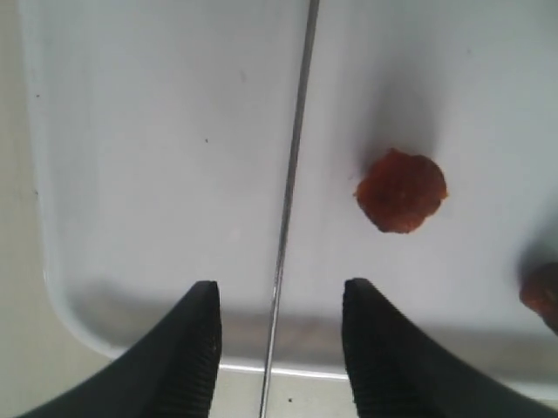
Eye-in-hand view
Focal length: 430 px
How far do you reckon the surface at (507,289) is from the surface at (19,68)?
About 180 mm, straight-line.
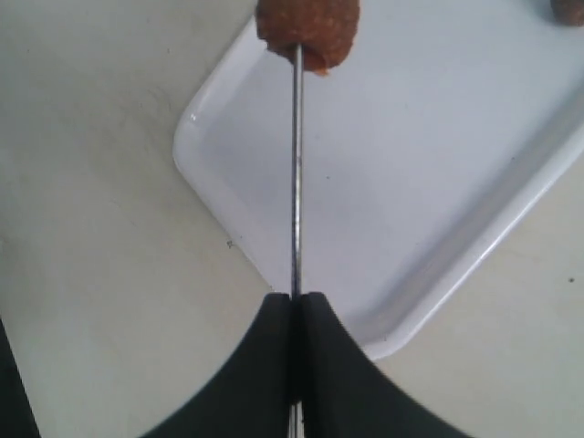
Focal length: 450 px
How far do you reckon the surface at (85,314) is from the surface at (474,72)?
About 273 mm, straight-line.
